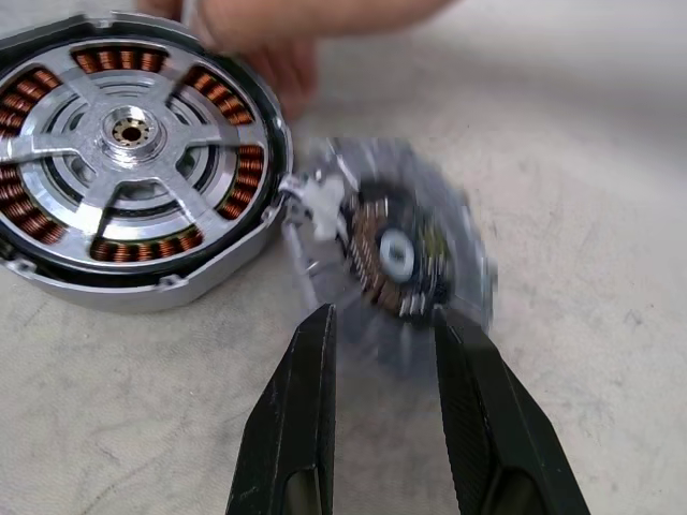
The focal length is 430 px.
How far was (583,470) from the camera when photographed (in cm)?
14.7

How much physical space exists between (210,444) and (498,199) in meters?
0.151

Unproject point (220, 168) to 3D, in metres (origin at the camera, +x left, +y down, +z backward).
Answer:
(0.036, -0.027, -0.131)

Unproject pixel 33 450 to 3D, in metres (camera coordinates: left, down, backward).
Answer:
(0.079, 0.050, -0.108)

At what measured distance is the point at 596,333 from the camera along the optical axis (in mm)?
174

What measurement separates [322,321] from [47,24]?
123 mm

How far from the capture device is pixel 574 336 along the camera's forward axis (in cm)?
17.1

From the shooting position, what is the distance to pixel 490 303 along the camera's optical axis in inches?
5.06

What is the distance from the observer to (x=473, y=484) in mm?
70

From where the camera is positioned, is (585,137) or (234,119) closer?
(234,119)

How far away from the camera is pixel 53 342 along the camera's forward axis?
0.119 m

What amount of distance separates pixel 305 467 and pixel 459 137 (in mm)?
174

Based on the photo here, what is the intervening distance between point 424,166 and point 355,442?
88mm

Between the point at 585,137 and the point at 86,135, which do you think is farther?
the point at 585,137

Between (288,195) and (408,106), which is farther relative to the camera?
(408,106)

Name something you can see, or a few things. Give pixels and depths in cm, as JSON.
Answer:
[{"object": "spoked rotor", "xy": [100, 193], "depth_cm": 11.6}]

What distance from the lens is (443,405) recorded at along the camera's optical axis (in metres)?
0.089

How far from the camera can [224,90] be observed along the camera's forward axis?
0.459 ft
